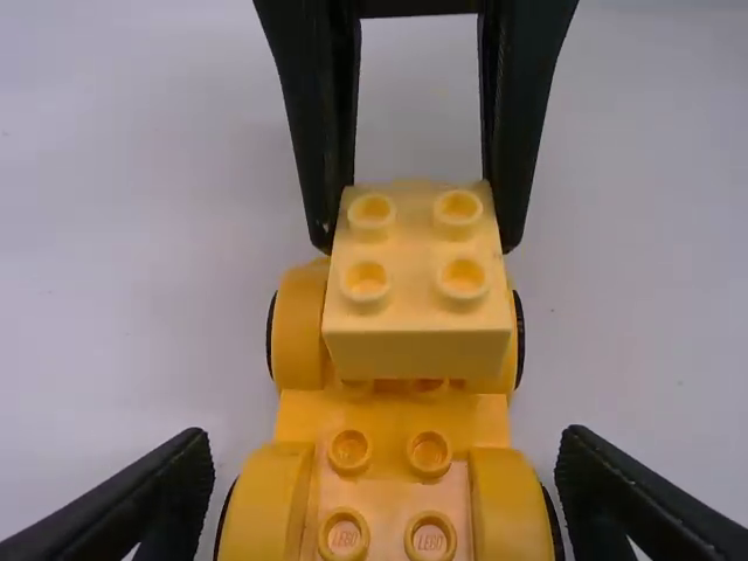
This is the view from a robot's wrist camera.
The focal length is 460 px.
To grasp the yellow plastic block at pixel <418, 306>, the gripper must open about 3.2 cm.
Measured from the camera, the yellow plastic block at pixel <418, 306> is 7.9 cm away.
